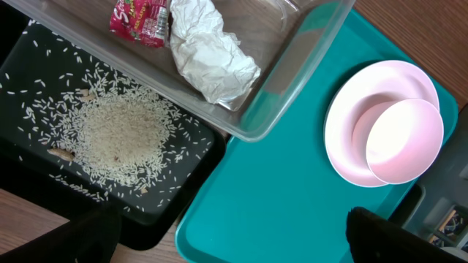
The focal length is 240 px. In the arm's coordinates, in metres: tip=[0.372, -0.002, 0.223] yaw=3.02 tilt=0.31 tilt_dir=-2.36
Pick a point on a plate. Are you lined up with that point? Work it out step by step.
Plate: at (390, 80)
Going straight down, the gripper lands at: (201, 121)
Gap right in the picture ≈ 0.271 m
Gap up in the picture ≈ 0.056 m
Picture right, in the arm's axes = (cos(yaw), sin(yaw)) = (cos(3.02), sin(3.02)) = (-0.993, 0.121)
Picture up, in the arm's axes = (-sin(yaw), cos(yaw)) = (-0.121, -0.993)
Move = gap right · picture right + gap up · picture up = 0.271 · (-0.993, 0.121) + 0.056 · (-0.121, -0.993) = (-0.276, -0.023) m
Goal = tip + move = (0.372, -0.002) + (-0.276, -0.023) = (0.096, -0.025) m
Distance to move = √((-0.276)² + (-0.023)²) = 0.277 m
Lined up (within 0.02 m)? 0.277 ≥ 0.02, so no
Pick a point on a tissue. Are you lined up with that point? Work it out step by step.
Tissue: at (221, 71)
Going straight down, the gripper lands at: (201, 121)
Gap right in the picture ≈ 0.021 m
Gap up in the picture ≈ 0.062 m
Picture right, in the arm's axes = (cos(yaw), sin(yaw)) = (cos(3.02), sin(3.02)) = (-0.993, 0.121)
Picture up, in the arm's axes = (-sin(yaw), cos(yaw)) = (-0.121, -0.993)
Move = gap right · picture right + gap up · picture up = 0.021 · (-0.993, 0.121) + 0.062 · (-0.121, -0.993) = (-0.028, -0.059) m
Goal = tip + move = (0.372, -0.002) + (-0.028, -0.059) = (0.344, -0.061) m
Distance to move = √((-0.028)² + (-0.059)²) = 0.065 m
Lined up (within 0.02 m)? 0.065 ≥ 0.02, so no
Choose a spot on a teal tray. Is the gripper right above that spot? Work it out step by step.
Teal tray: at (275, 200)
Going straight down, the gripper lands at: (201, 121)
Gap right in the picture ≈ 0.110 m
Gap up in the picture ≈ -0.125 m
Picture right, in the arm's axes = (cos(yaw), sin(yaw)) = (cos(3.02), sin(3.02)) = (-0.993, 0.121)
Picture up, in the arm's axes = (-sin(yaw), cos(yaw)) = (-0.121, -0.993)
Move = gap right · picture right + gap up · picture up = 0.110 · (-0.993, 0.121) + (-0.125) · (-0.121, -0.993) = (-0.094, 0.137) m
Goal = tip + move = (0.372, -0.002) + (-0.094, 0.137) = (0.278, 0.135) m
Distance to move = √((-0.094)² + 0.137²) = 0.166 m
Lined up (within 0.02 m)? 0.166 ≥ 0.02, so no
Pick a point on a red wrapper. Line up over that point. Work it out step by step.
Red wrapper: at (139, 19)
Going straight down, the gripper lands at: (201, 121)
Gap right in the picture ≈ -0.066 m
Gap up in the picture ≈ 0.118 m
Picture right, in the arm's axes = (cos(yaw), sin(yaw)) = (cos(3.02), sin(3.02)) = (-0.993, 0.121)
Picture up, in the arm's axes = (-sin(yaw), cos(yaw)) = (-0.121, -0.993)
Move = gap right · picture right + gap up · picture up = -0.066 · (-0.993, 0.121) + 0.118 · (-0.121, -0.993) = (0.051, -0.125) m
Goal = tip + move = (0.372, -0.002) + (0.051, -0.125) = (0.423, -0.127) m
Distance to move = √(0.051² + (-0.125)²) = 0.135 m
Lined up to begin with (within 0.02 m)? 0.135 ≥ 0.02, so no
